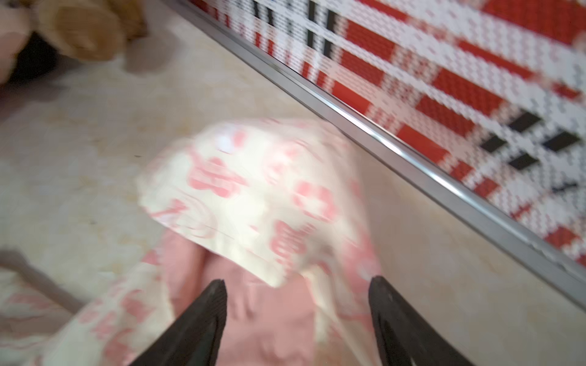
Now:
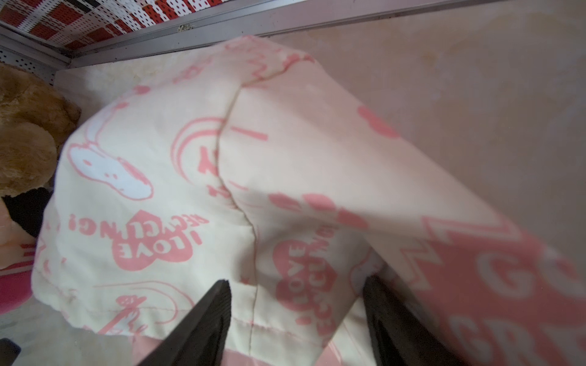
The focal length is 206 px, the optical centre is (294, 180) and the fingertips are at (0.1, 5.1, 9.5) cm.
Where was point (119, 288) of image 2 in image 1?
[179, 193]
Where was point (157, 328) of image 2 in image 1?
[186, 230]
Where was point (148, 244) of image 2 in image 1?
[211, 177]
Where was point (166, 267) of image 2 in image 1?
[211, 195]
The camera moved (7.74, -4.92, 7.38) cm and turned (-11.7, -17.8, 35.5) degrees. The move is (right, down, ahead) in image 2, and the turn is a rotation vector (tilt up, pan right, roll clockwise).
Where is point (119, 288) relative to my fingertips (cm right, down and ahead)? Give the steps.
In image 1: (179, 193)
Lens distortion: small
Without the rotation = (179, 193) rotated by (11.7, 17.8, -35.5) degrees = (263, 193)
Parallax in x = 263 - 119 = 144 px
Pixels from centre = 263 - 294 = -31 px
Depth = (focal length * move right - pixels from centre * move ahead) / parallax = (206 * 7.74 - (-31) * 7.38) / 144 = (1594.44 - (-228.78)) / 144 = 1823.22 / 144 = 12.7 cm
Right of the camera ≈ -10.9 cm
Down from the camera ≈ 6.2 cm
Offset = (right, down, depth) - fingertips = (-10.9, 6.2, 12.7) - (0.1, 5.1, 9.5) = (-11.0, 1.1, 3.2) cm
Is that point where the fingertips would close? no
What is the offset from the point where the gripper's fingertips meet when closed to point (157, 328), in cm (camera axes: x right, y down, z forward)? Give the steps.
In image 1: (186, 230)
Lens distortion: small
Without the rotation = (186, 230) rotated by (11.7, 17.8, -35.5) degrees = (288, 215)
Parallax in x = 288 - 157 = 131 px
Pixels from centre = 288 - 294 = -6 px
Depth = (focal length * move right - pixels from centre * move ahead) / parallax = (206 * 7.74 - (-6) * 7.38) / 131 = (1594.44 - (-44.28)) / 131 = 1638.72 / 131 = 12.5 cm
Right of the camera ≈ -8.4 cm
Down from the camera ≈ 8.5 cm
Offset = (right, down, depth) - fingertips = (-8.4, 8.5, 12.5) - (0.1, 5.1, 9.5) = (-8.5, 3.4, 3.0) cm
Is that point where the fingertips would close? no
